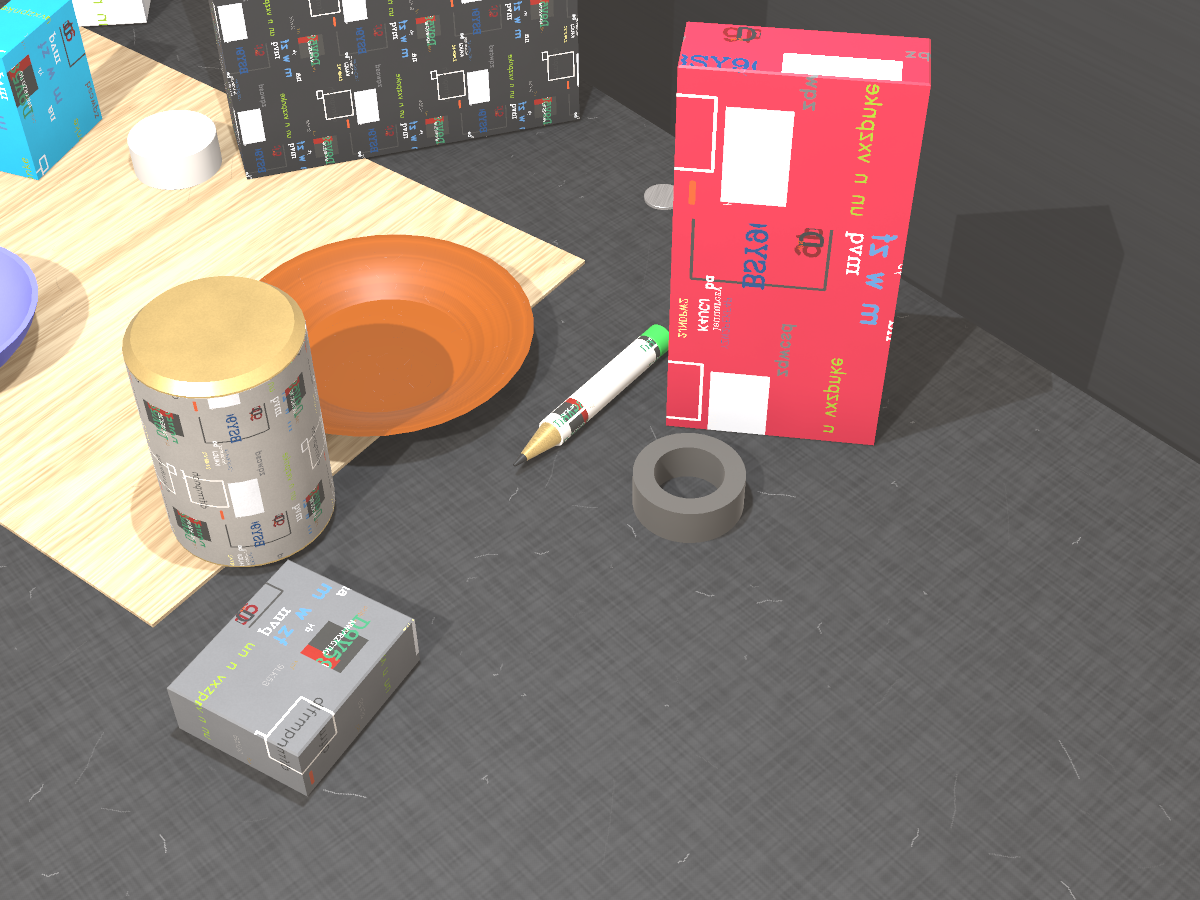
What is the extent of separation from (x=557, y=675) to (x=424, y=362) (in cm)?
20.0

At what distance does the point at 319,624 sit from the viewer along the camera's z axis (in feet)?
2.191

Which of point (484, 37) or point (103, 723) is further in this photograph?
point (484, 37)

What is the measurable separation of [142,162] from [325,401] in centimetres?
21.8

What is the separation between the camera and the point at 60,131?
3.066 ft

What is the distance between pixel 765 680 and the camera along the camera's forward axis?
682mm

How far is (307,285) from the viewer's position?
84.0 centimetres

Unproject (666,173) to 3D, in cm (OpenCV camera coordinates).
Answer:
(3.8, -15.6, 93.3)

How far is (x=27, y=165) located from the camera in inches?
36.28

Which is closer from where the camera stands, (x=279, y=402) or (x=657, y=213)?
(x=279, y=402)

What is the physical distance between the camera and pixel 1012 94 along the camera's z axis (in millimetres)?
1063

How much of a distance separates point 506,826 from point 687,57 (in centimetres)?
30.9

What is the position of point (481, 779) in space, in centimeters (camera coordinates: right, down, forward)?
(-4.7, 13.0, 64.9)

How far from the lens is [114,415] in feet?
2.601

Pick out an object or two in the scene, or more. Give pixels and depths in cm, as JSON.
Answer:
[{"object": "plate", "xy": [405, 330], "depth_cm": 82.9}, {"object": "can", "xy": [232, 419], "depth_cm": 65.8}]

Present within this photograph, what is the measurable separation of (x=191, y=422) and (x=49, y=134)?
0.348 meters

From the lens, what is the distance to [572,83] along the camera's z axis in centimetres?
94.8

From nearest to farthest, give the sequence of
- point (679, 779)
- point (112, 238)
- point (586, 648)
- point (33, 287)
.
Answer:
point (679, 779)
point (586, 648)
point (33, 287)
point (112, 238)
